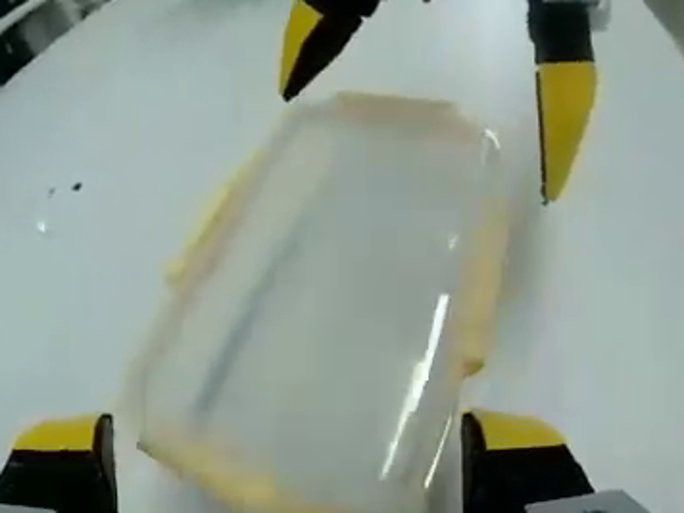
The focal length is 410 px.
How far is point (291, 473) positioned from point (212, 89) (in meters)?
0.343

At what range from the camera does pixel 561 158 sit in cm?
12.0

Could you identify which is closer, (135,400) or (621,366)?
(621,366)

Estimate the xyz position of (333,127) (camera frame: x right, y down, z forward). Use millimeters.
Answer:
(-5, -95, 292)

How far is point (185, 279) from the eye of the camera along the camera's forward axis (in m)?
0.232

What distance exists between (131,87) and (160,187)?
217 mm

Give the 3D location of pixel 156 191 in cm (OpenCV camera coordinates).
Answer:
(-13.9, -4.9, 28.3)

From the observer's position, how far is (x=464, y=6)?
0.401 m

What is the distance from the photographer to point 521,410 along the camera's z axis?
0.165m

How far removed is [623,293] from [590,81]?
0.132m

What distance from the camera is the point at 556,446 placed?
8.5cm

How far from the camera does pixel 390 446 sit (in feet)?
0.540

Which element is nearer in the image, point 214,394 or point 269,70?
point 214,394

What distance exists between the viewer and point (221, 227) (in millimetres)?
251

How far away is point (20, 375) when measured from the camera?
20.2cm

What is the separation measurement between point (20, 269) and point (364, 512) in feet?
1.011

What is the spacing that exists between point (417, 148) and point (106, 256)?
0.230m

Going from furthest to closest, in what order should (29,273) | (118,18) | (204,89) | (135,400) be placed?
(118,18), (204,89), (29,273), (135,400)

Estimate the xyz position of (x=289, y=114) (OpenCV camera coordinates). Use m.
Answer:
(-0.041, -0.114, 0.311)

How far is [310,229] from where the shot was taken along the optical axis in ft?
0.789

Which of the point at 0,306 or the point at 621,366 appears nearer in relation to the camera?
the point at 621,366

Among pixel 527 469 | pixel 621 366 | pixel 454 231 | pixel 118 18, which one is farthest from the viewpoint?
pixel 118 18

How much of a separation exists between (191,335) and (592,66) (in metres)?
0.223
